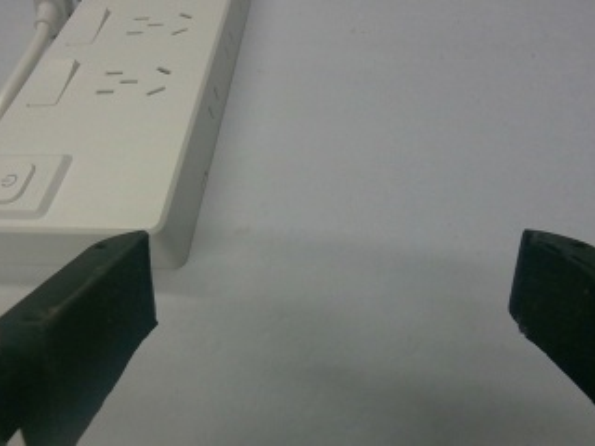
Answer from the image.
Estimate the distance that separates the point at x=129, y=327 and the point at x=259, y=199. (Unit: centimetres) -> 9.3 centimeters
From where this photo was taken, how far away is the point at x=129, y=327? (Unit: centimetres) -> 8.0 centimeters
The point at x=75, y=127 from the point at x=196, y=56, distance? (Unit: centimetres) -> 6.2 centimeters
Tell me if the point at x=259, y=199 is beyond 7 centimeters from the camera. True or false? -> True
